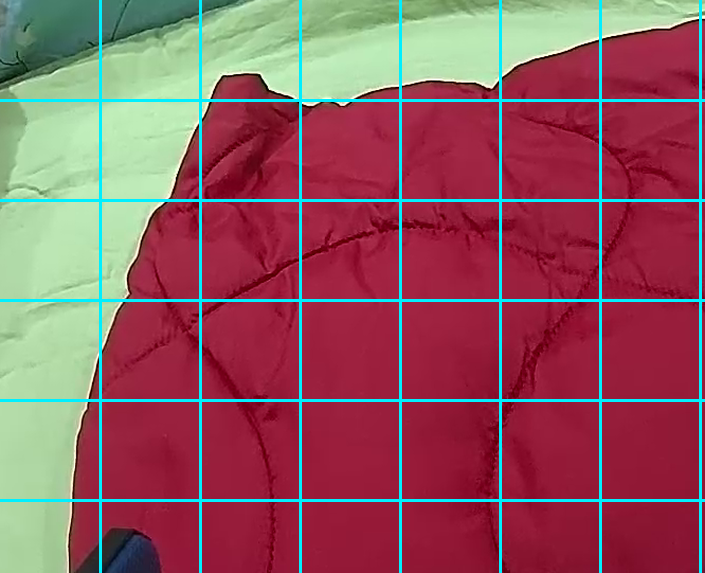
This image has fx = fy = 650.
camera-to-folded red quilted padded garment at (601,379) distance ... 17 centimeters
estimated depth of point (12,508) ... 29 centimeters
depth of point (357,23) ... 51 centimeters
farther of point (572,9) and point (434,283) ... Point (572,9)
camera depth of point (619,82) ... 27 centimeters
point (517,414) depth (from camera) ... 17 centimeters
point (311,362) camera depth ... 20 centimeters
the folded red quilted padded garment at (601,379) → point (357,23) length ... 43 centimeters
